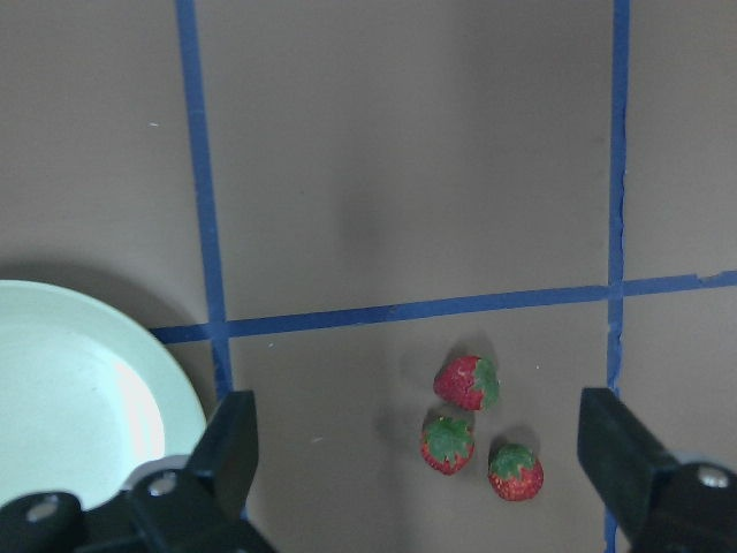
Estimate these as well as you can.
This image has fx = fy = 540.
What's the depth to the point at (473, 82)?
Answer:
Estimated at 11.9 inches.
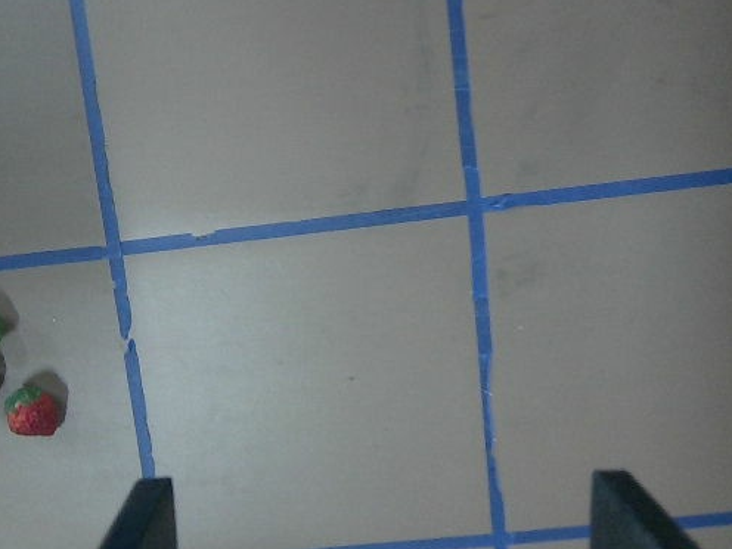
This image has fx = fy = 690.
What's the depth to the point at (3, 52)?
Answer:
Estimated at 16.9 inches.
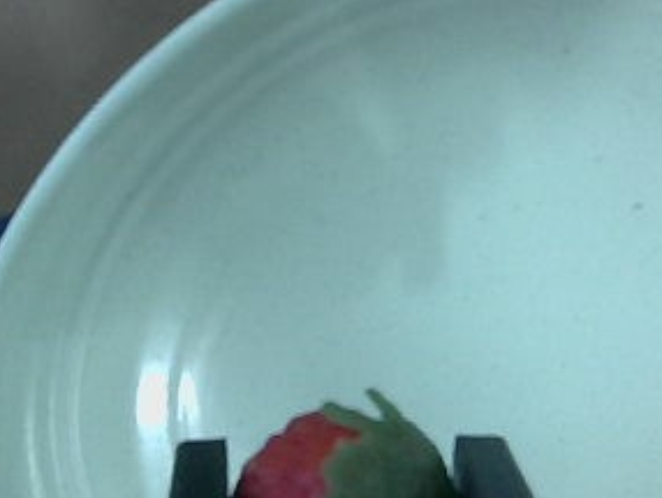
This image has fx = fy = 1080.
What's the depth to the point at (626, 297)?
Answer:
Estimated at 8.1 inches.
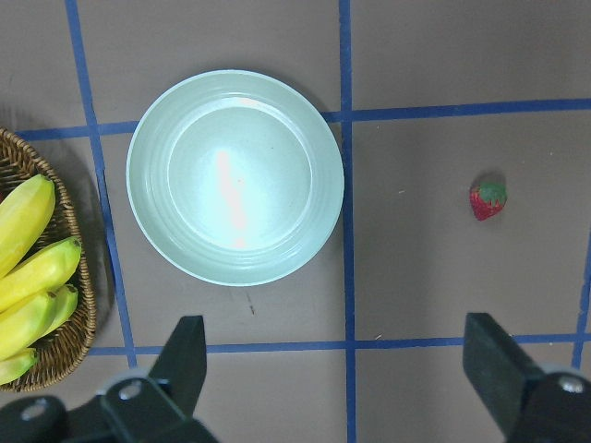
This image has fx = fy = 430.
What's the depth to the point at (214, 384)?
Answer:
Estimated at 18.7 inches.
